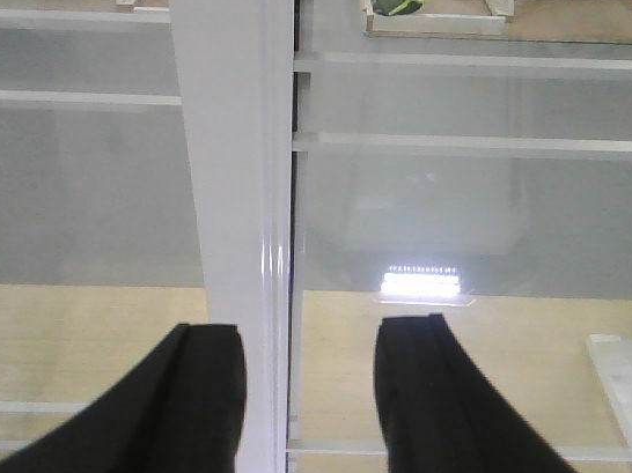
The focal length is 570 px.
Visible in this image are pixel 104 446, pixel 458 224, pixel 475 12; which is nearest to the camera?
pixel 104 446

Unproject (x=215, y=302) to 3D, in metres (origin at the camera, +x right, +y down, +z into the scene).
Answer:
(-0.096, 0.063, 0.551)

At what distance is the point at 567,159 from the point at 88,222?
41.6 centimetres

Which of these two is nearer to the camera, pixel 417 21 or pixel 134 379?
pixel 134 379

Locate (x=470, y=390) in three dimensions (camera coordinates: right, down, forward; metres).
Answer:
(0.024, 0.024, 0.090)

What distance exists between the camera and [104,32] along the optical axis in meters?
0.399

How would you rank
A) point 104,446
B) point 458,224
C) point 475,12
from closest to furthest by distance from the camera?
point 104,446, point 475,12, point 458,224

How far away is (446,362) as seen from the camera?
0.314ft

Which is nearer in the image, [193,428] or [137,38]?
[193,428]

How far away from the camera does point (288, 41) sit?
373 mm

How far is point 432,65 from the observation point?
400 mm

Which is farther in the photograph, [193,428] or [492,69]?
[492,69]

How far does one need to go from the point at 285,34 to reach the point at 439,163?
0.168m

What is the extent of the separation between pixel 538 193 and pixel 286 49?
0.248m

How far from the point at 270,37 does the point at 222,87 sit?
0.166ft

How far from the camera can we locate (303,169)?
0.458 m

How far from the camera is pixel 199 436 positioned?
84mm

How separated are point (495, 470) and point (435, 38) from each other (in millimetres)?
359

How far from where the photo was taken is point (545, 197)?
1.596 ft

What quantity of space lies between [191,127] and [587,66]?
284mm

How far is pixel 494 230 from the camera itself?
0.516 metres

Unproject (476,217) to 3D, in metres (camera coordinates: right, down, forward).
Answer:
(0.141, -0.016, 0.505)

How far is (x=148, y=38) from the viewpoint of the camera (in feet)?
1.302
